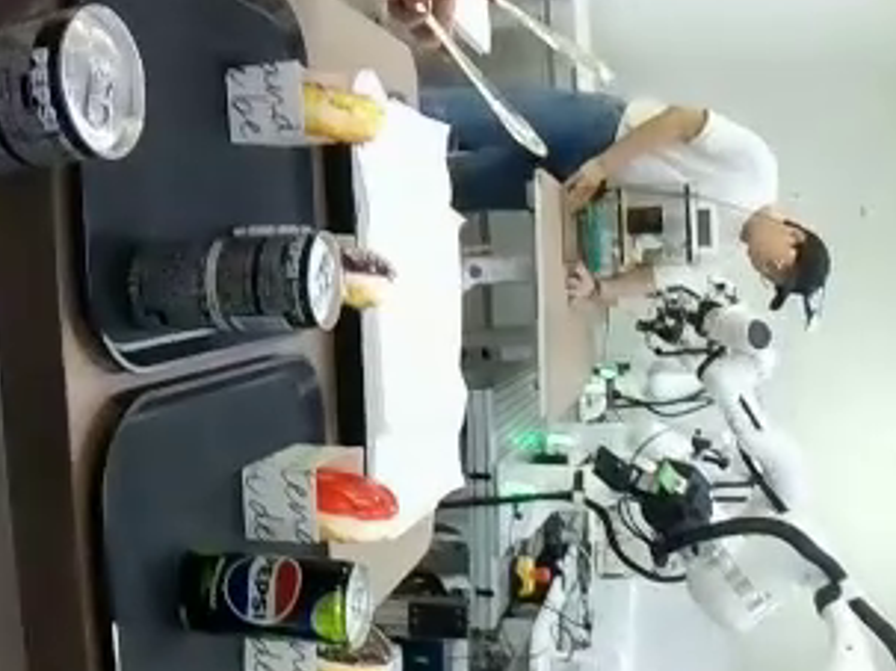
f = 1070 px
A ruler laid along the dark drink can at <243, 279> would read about 5 inches.
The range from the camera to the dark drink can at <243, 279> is 22 inches.
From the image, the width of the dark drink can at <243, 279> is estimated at 2 inches.
